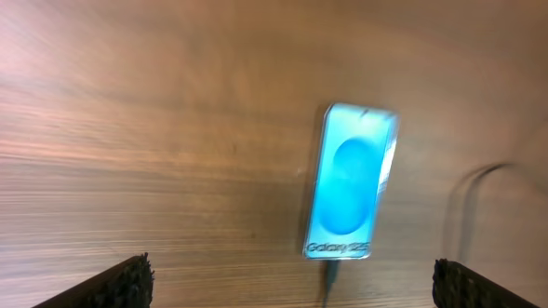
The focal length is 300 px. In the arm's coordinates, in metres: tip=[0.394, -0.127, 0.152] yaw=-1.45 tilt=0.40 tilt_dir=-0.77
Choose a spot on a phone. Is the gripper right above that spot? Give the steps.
Phone: at (358, 142)
Spot straight below the gripper: (233, 167)
Gap right in the picture ≈ 0.114 m
Gap up in the picture ≈ 0.018 m
Picture right, in the arm's axes = (cos(yaw), sin(yaw)) = (cos(-1.45), sin(-1.45)) = (0.121, -0.993)
Picture up, in the arm's axes = (-sin(yaw), cos(yaw)) = (0.993, 0.121)
Move = gap right × picture right + gap up × picture up = 0.114 × (0.121, -0.993) + 0.018 × (0.993, 0.121) = (0.032, -0.111) m
Goal = tip + move = (0.394, -0.127) + (0.032, -0.111) = (0.426, -0.238) m
Distance to move = √(0.032² + (-0.111)²) = 0.116 m
Lined up (within 0.02 m)? 0.116 ≥ 0.02, so no
